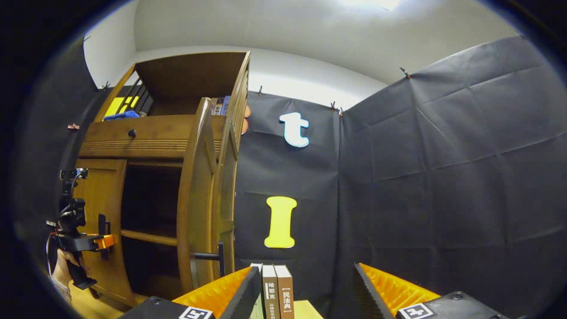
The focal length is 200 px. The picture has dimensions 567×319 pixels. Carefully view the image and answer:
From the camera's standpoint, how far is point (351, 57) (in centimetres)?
193.2

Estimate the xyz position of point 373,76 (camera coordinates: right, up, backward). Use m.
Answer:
(1.155, 1.310, -2.174)

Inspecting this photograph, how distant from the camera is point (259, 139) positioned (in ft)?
3.701

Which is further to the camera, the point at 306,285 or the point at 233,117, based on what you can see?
the point at 306,285

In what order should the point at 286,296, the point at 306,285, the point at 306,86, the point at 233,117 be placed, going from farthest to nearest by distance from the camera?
the point at 306,86
the point at 306,285
the point at 233,117
the point at 286,296

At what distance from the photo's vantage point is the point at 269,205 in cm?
100.0

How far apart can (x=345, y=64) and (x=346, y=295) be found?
2610 mm

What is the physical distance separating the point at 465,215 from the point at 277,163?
955mm

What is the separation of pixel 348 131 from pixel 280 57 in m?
1.414

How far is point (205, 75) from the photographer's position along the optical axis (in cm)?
81.5

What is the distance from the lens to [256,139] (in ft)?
3.683

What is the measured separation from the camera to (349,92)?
1907mm

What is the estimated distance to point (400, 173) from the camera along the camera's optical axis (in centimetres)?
73.3

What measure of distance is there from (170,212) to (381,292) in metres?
0.853

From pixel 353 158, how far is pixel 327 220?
43.3cm

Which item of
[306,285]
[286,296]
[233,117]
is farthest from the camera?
[306,285]

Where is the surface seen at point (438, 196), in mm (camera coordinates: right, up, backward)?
(572, -137, -530)

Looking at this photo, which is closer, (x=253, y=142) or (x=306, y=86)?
(x=253, y=142)

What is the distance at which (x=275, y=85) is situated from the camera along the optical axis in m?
1.711

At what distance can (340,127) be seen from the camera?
1289 millimetres

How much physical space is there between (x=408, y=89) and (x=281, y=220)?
1.047m

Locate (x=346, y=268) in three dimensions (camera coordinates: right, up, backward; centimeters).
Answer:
(33.0, -66.0, -83.2)

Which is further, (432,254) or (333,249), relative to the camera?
(333,249)
